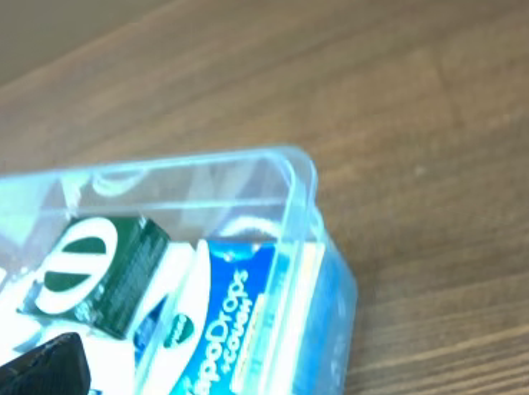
<question>I need the approach-axis distance from the fingertips to the blue box at x=220, y=325. Use mm. Number only.</question>
<answer>109</answer>
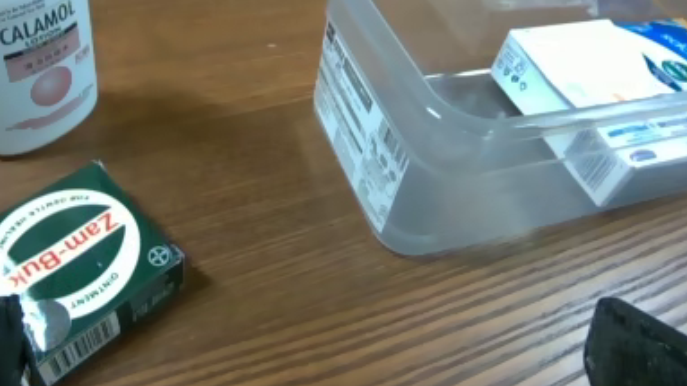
<question>I need the approach-axis distance from the fingertips to the bottle. Use mm. Number only.</question>
<answer>144</answer>
